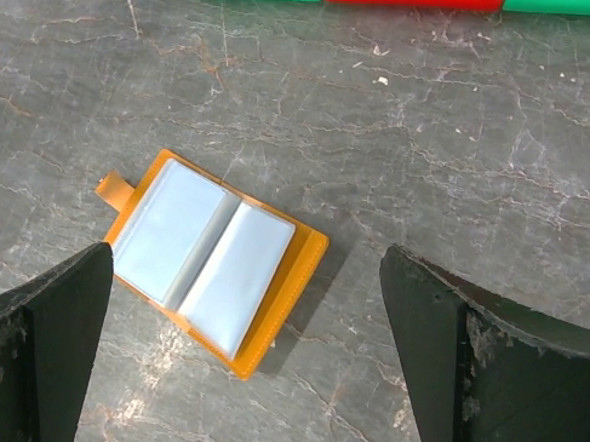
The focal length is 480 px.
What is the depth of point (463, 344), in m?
0.093
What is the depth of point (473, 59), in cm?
33.5
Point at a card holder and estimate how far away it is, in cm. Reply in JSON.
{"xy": [215, 260], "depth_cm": 33.3}
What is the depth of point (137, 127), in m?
0.388
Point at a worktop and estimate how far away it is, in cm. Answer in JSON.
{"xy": [496, 173], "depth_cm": 31.4}
